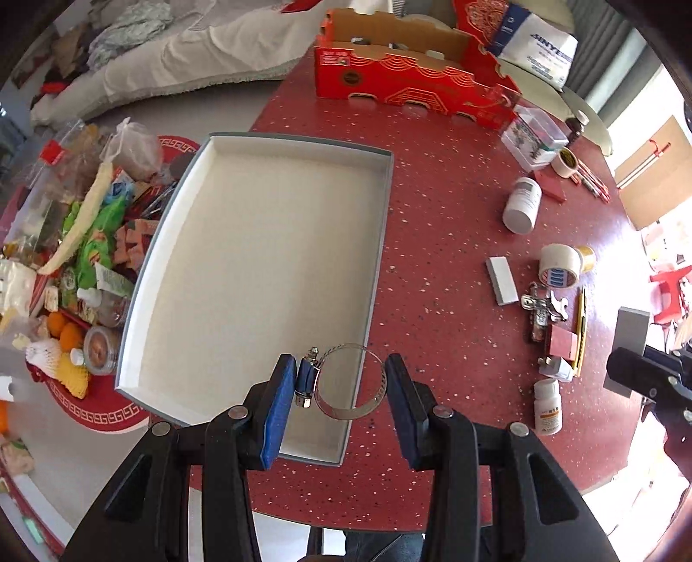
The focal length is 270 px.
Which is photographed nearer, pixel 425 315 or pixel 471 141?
pixel 425 315

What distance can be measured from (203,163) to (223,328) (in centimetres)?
18.5

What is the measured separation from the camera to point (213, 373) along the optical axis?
0.686 feet

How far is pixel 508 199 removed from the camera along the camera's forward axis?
0.276m

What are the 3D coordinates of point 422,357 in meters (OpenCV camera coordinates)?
(0.075, 0.057, 0.227)

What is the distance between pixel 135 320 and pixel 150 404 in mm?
78

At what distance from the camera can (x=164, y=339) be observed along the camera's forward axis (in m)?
0.212

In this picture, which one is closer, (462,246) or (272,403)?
(272,403)

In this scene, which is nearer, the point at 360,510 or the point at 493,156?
the point at 360,510

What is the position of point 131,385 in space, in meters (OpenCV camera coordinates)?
(-0.201, 0.087, 0.187)

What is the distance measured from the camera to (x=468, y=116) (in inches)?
11.85

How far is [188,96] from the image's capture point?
908 millimetres

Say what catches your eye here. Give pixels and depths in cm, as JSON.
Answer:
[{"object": "metal hose clamp", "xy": [305, 378], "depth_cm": 11.7}, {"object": "white tray", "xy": [260, 268], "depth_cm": 23.4}]

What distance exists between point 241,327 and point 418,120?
1.123ft

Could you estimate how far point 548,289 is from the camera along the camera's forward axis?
0.785 feet

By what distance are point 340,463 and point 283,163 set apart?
294mm

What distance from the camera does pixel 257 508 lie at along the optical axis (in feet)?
0.602

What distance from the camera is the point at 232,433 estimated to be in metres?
0.067
